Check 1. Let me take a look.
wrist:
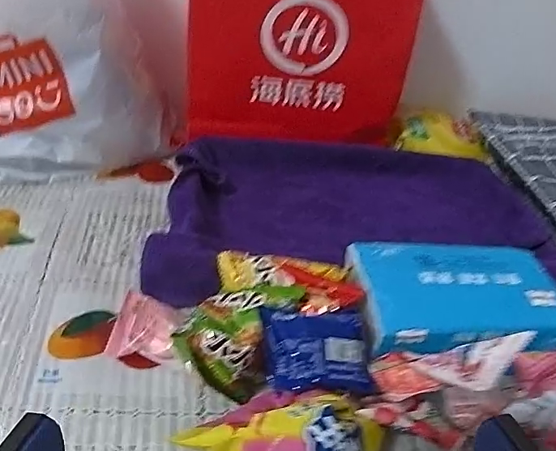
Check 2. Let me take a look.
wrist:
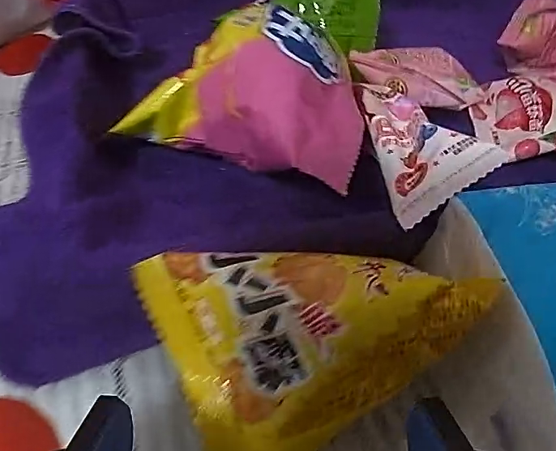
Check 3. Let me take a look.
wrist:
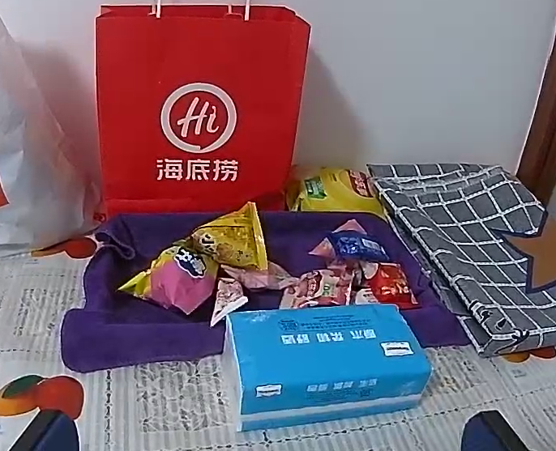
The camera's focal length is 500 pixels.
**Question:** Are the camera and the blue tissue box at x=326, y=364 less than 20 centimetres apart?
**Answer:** no

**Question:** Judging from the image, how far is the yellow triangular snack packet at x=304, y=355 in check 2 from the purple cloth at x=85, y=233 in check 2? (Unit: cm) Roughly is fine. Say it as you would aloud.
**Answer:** seven centimetres

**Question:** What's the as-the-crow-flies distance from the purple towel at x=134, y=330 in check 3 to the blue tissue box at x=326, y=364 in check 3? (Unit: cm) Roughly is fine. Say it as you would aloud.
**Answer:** sixteen centimetres

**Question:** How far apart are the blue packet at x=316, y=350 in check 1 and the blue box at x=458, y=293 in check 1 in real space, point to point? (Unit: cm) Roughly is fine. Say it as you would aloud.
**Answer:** eleven centimetres

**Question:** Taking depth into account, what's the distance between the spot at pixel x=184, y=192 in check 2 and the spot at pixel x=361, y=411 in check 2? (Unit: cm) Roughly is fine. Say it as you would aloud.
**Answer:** nine centimetres

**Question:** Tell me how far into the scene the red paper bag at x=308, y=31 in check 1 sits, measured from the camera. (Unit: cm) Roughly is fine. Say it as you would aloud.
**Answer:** forty-seven centimetres

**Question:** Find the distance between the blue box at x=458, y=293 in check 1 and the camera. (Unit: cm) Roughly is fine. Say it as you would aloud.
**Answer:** thirty centimetres

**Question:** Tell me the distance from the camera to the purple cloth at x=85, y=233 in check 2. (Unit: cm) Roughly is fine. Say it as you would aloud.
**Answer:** thirteen centimetres

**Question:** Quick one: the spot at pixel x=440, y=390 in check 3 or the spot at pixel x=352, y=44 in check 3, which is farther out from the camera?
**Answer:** the spot at pixel x=352, y=44 in check 3

